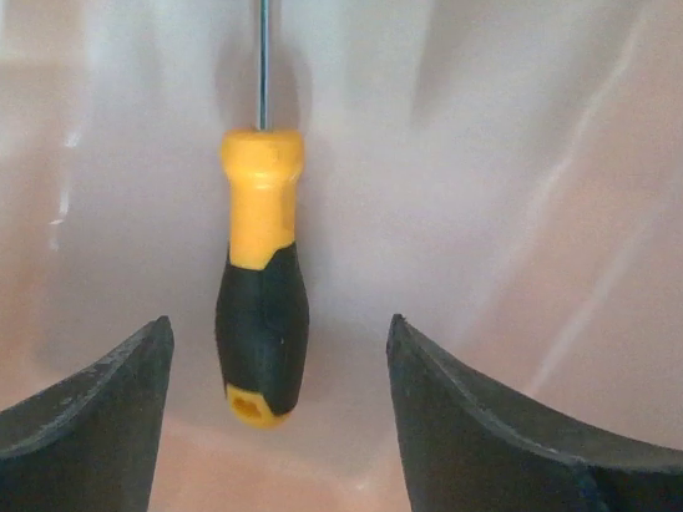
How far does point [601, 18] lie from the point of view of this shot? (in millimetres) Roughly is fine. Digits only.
167
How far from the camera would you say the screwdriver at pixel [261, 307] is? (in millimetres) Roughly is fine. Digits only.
173
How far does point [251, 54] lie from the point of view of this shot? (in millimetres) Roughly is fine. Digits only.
167
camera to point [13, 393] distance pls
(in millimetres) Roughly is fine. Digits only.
210
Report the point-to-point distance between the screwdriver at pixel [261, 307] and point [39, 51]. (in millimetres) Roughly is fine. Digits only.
108
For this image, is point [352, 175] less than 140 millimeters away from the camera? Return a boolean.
False
